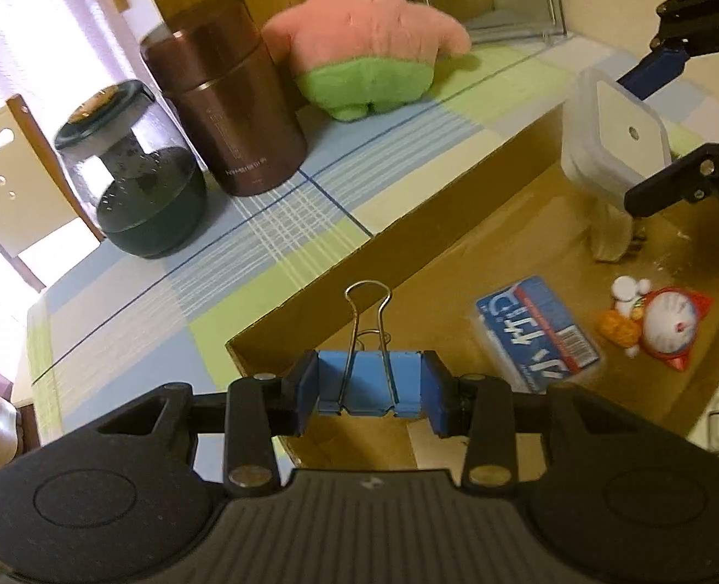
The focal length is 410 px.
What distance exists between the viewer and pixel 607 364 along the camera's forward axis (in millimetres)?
232

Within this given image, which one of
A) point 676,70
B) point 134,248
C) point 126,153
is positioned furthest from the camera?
point 134,248

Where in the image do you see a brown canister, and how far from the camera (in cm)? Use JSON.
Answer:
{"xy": [228, 98], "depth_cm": 32.9}

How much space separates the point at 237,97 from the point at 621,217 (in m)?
0.333

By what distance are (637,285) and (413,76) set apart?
0.311 metres

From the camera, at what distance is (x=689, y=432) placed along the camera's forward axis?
150mm

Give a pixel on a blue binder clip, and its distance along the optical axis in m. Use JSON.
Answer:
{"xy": [370, 387], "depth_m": 0.147}

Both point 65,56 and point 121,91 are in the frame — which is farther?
point 65,56

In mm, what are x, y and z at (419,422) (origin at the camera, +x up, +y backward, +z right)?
(-83, -247, 37)

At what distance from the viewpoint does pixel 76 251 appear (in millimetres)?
957

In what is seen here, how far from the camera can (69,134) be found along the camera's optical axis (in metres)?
0.275

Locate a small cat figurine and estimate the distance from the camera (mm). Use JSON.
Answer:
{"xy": [667, 325], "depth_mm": 195}

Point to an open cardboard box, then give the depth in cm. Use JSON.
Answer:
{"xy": [437, 197], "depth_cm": 26.8}

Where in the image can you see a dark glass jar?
(132, 175)

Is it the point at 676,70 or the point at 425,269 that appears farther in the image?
the point at 425,269

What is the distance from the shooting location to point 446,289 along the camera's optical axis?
0.296 metres

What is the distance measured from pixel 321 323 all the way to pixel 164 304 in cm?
17.7

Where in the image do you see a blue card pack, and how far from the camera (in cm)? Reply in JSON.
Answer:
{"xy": [539, 334], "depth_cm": 22.2}

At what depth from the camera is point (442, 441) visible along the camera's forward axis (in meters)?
0.238

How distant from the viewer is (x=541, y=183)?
0.329m

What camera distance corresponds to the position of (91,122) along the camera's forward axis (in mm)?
276

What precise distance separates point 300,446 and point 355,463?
0.049 meters

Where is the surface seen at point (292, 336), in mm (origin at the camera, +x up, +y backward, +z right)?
(-30, -271, -45)
